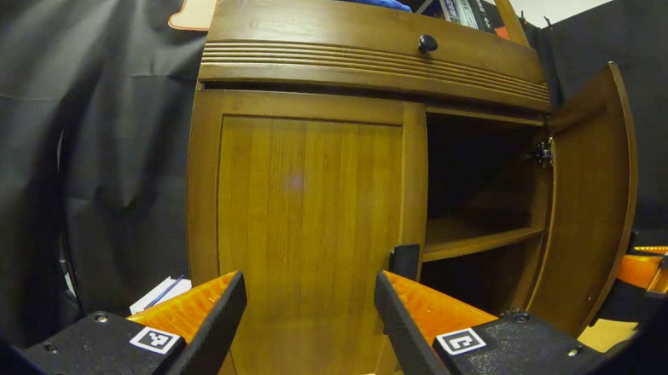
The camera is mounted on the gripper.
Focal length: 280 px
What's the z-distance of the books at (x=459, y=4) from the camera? 17.0 inches
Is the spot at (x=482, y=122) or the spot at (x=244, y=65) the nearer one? the spot at (x=244, y=65)
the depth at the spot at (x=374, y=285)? 11.5 inches
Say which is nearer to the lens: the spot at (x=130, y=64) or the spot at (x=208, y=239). the spot at (x=208, y=239)
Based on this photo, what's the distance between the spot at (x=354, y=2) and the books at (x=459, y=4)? 13.8 inches
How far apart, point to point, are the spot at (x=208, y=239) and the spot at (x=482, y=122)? 16.1 inches
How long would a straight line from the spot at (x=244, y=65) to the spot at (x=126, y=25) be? 23.8 inches
